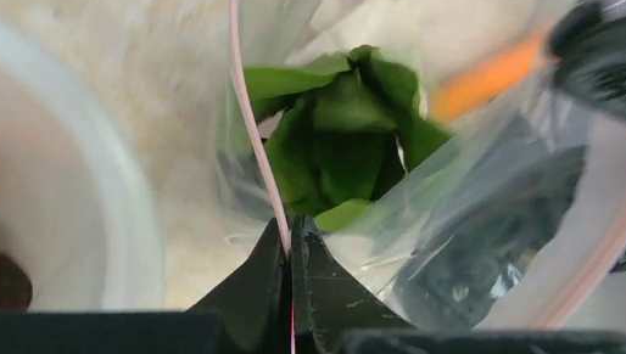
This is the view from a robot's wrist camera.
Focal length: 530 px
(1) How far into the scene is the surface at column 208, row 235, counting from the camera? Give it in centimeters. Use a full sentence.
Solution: In this image, the depth of the surface at column 208, row 235 is roughly 34.2 cm.
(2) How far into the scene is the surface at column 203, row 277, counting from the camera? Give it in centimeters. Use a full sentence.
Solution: In this image, the depth of the surface at column 203, row 277 is roughly 33.8 cm.
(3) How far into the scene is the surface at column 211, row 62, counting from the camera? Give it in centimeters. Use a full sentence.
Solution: In this image, the depth of the surface at column 211, row 62 is roughly 35.6 cm.
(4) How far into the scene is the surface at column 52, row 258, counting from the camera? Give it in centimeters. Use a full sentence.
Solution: In this image, the depth of the surface at column 52, row 258 is roughly 28.3 cm.
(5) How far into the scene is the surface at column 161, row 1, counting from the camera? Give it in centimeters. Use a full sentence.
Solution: In this image, the depth of the surface at column 161, row 1 is roughly 34.1 cm.
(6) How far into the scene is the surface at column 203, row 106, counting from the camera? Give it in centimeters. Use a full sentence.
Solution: In this image, the depth of the surface at column 203, row 106 is roughly 35.0 cm.
